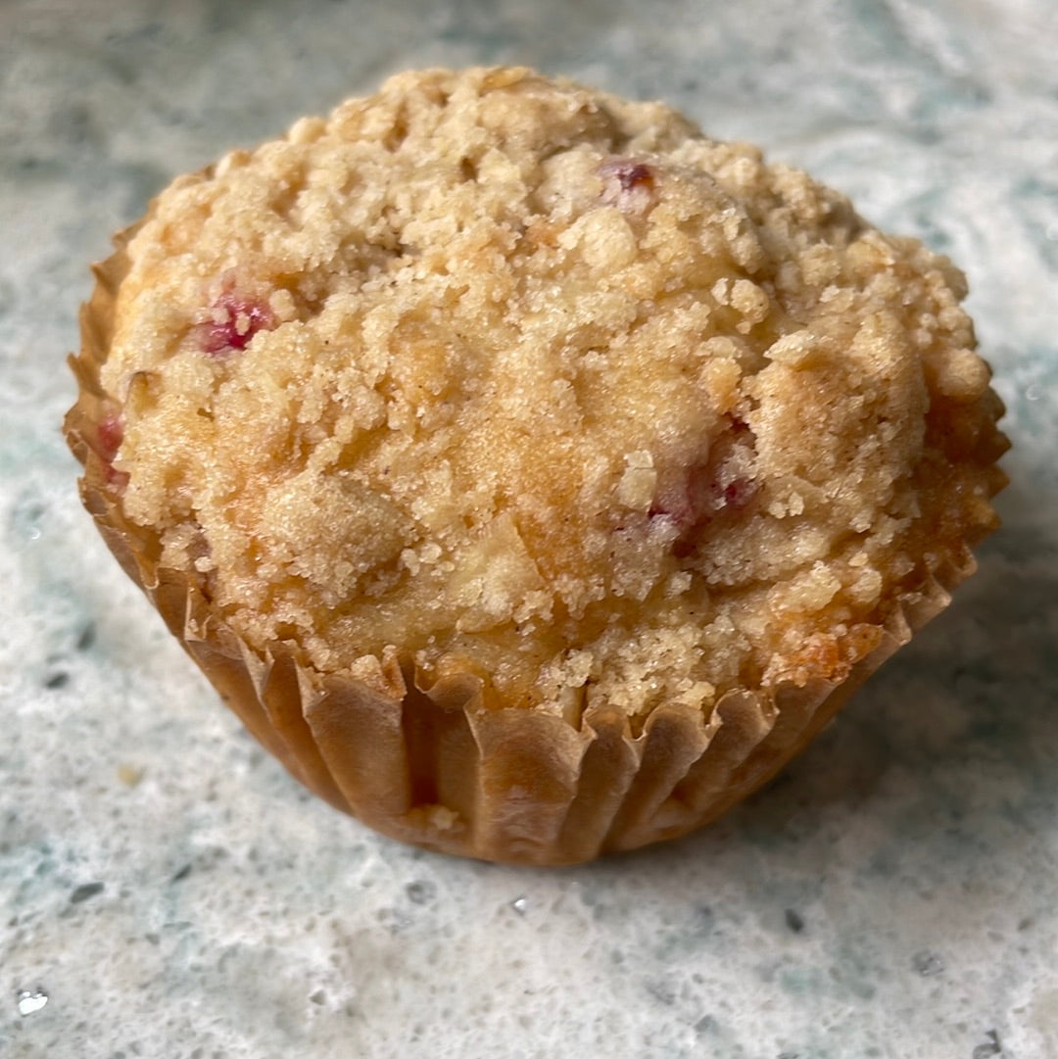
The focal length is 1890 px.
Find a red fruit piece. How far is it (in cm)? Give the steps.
Location: (706, 491)
Edge pixels: (673, 553), (751, 432)
Size in pixels = sqrt((751 - 673)**2 + (553 - 432)**2) = 144 px
Physical size ~ 1.1 cm
Distance = focal length * physical size / size in pixels = 1890 * 1.1 / 144 = 14.4 cm
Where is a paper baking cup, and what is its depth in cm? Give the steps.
Location: (453, 730)
Edge pixels: (83, 501), (739, 799)
Size in pixels = sqrt((739 - 83)**2 + (799 - 501)**2) = 721 px
Physical size ~ 5.6 cm
Distance = focal length * physical size / size in pixels = 1890 * 5.6 / 721 = 14.7 cm
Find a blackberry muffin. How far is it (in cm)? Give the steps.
Location: (530, 456)
Edge pixels: (78, 379), (993, 525)
Size in pixels = sqrt((993 - 78)**2 + (525 - 379)**2) = 927 px
Physical size ~ 7.0 cm
Distance = focal length * physical size / size in pixels = 1890 * 7.0 / 927 = 14.3 cm
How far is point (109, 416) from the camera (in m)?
0.150
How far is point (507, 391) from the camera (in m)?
0.140
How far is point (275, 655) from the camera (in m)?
0.138
